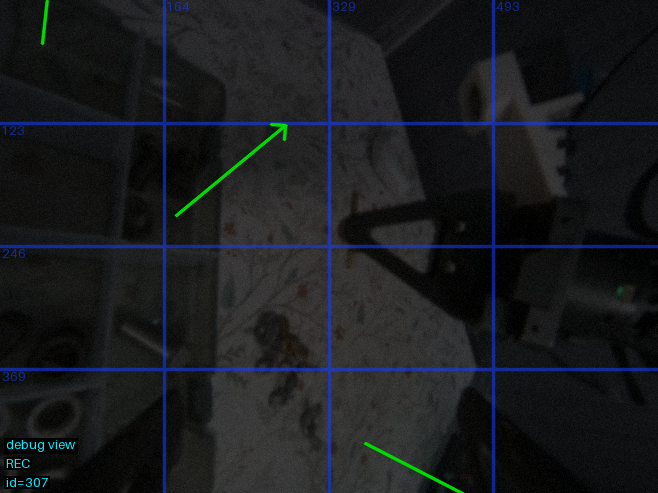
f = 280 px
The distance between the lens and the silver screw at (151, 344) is 19.2 centimetres.
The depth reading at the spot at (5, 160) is 16.8 centimetres.
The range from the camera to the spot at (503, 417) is 8.0 centimetres.
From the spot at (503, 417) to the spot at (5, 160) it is 28.6 centimetres.
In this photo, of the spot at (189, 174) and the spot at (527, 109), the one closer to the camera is the spot at (527, 109).
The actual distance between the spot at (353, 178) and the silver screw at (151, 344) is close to 33.9 centimetres.
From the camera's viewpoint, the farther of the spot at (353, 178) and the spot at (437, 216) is the spot at (353, 178).
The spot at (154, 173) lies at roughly 21.8 centimetres from the camera.
